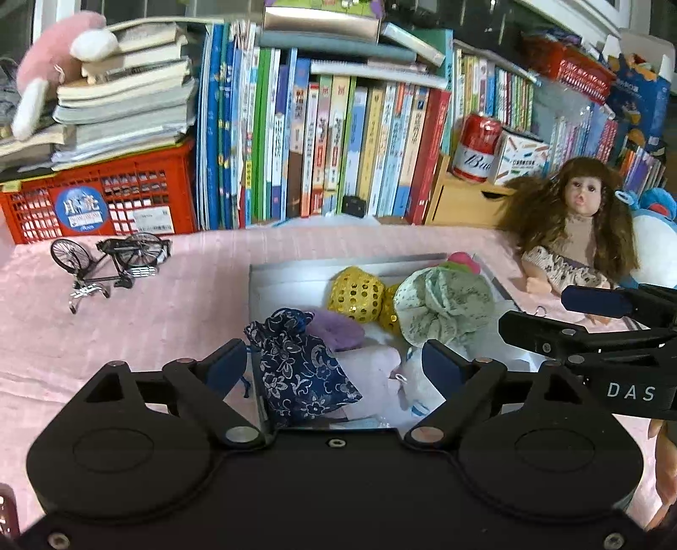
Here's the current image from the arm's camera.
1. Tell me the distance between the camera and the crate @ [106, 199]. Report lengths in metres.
Depth: 0.357m.
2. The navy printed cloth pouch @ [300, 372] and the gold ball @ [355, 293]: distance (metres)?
The distance is about 0.127m.
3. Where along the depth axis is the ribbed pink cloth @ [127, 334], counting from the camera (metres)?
Depth: 0.278m.
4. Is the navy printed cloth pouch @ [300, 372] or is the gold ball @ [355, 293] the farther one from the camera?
The more distant is the gold ball.
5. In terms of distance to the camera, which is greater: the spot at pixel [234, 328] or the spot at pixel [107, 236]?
The spot at pixel [107, 236], by depth.
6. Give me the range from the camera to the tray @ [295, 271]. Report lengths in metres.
Looks like 0.362m.
